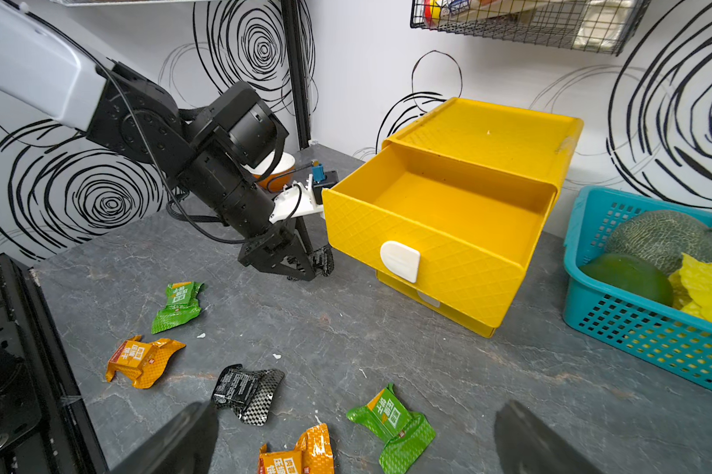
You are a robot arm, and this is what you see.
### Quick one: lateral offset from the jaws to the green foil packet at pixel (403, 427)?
Estimate: 49 millimeters to the right.

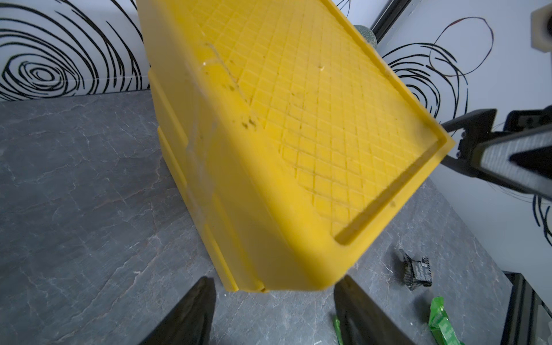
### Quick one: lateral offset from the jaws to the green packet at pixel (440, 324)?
Estimate: 288 millimeters to the right.

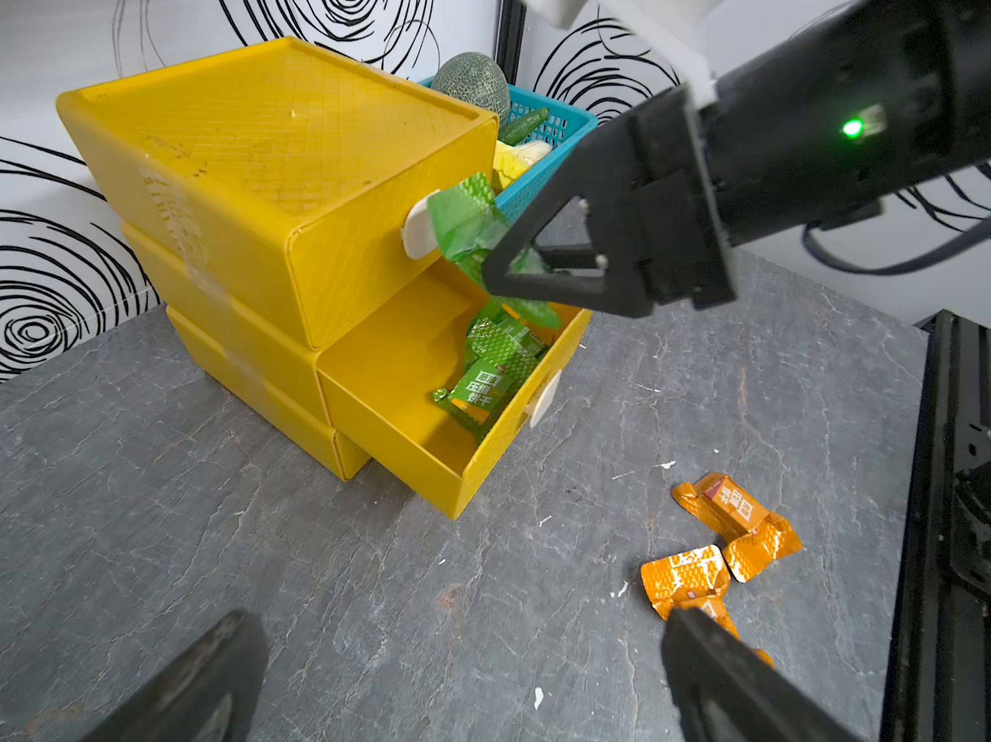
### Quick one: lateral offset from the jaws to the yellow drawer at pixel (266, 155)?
Estimate: 110 millimeters to the left.

